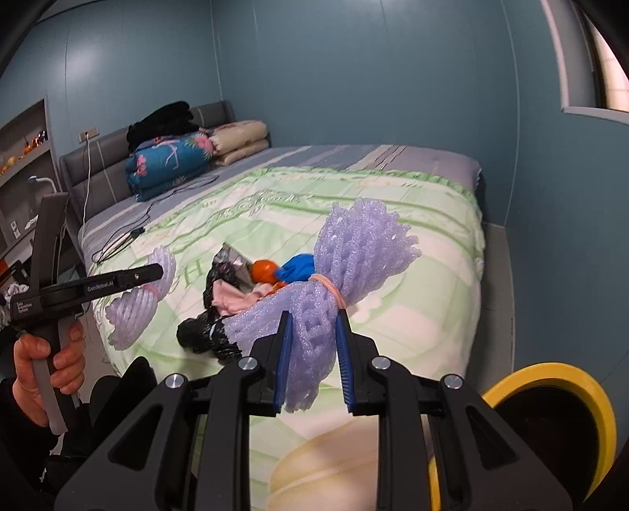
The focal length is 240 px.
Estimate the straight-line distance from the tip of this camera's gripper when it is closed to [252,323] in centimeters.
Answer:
3.7

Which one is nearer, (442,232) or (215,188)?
(442,232)

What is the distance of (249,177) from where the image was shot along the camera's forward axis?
39.94 inches

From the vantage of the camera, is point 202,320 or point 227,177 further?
point 227,177

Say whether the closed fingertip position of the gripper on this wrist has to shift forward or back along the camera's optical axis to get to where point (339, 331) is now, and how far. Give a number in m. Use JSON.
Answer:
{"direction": "back", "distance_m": 0.023}

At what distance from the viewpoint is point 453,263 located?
1.187ft

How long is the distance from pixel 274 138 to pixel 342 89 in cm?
84.0

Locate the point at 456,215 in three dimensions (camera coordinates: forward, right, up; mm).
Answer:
(492, 332, 93)

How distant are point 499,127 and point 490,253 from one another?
31.46 inches

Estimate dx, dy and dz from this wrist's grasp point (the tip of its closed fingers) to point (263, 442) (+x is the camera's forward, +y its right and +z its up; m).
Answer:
(0.051, -0.050, -0.147)

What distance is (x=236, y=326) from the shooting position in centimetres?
13.3

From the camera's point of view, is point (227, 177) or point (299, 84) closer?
point (227, 177)

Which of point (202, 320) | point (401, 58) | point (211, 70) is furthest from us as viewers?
point (211, 70)

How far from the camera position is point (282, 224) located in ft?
1.926

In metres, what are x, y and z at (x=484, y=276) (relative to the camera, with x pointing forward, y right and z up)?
(1.001, 0.857, -0.105)

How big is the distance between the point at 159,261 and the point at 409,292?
1.059 feet

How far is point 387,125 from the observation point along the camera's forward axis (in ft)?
4.811

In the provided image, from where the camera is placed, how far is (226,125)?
1.858 metres

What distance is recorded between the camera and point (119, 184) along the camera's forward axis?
1.420 metres

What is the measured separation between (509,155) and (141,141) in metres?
2.448

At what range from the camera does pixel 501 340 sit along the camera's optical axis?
2.259 ft

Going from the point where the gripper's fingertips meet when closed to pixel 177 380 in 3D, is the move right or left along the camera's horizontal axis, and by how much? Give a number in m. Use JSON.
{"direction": "left", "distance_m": 0.047}

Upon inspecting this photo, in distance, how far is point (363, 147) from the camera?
1.515 metres

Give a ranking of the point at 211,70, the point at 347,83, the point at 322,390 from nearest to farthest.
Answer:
the point at 322,390
the point at 347,83
the point at 211,70

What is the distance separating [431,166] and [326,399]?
109.0cm

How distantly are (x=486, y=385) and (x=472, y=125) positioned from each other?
1433 millimetres

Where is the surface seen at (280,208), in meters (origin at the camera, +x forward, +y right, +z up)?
(0.674, -0.097, 0.133)
